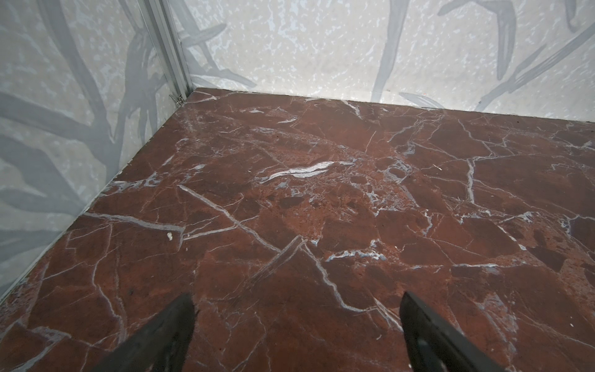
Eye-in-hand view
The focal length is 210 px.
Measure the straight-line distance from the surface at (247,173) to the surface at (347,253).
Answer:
14.5 cm
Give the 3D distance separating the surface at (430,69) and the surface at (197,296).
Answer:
47.8 cm
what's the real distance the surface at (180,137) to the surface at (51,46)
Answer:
14.5 cm
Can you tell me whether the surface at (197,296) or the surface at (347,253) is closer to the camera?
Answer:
the surface at (197,296)
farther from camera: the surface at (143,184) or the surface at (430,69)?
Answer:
the surface at (430,69)
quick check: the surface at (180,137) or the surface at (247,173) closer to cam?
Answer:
the surface at (247,173)
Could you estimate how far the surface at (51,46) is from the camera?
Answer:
22.7 cm
